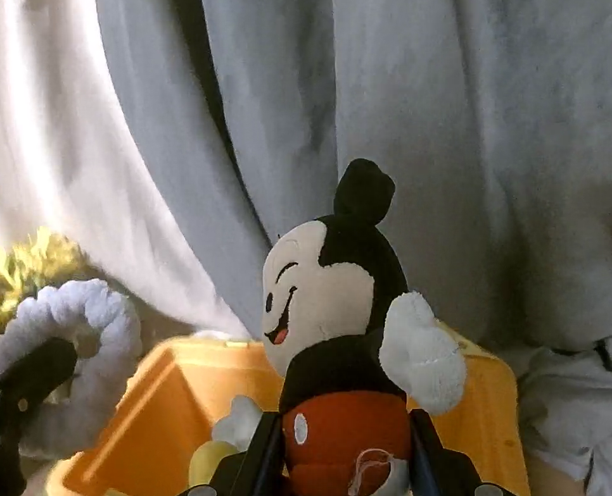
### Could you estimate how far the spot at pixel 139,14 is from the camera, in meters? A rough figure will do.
0.27 m.

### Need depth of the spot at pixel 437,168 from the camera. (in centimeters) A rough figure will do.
26 cm.

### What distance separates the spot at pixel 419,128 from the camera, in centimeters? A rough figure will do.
25 cm.

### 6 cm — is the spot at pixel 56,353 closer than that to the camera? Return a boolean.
False

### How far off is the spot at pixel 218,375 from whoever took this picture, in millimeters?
325 mm.

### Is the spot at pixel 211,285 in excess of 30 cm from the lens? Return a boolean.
True

